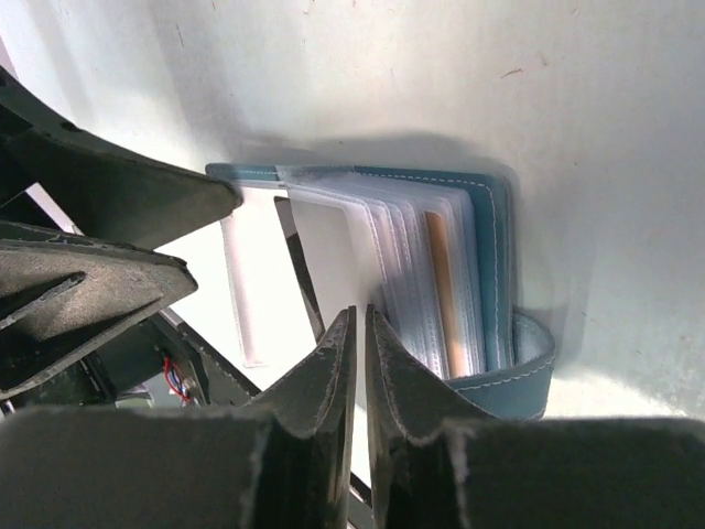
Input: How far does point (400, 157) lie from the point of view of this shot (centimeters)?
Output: Point (400, 157) sits about 14.7 cm away.
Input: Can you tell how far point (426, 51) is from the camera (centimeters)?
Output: 12.4 cm or so.
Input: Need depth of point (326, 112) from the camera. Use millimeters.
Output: It's 164 mm away.
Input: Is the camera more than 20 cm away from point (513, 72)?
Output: No.
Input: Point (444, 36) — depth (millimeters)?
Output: The camera is 118 mm from point (444, 36).
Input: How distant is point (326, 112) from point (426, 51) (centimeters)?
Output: approx 5.0 cm
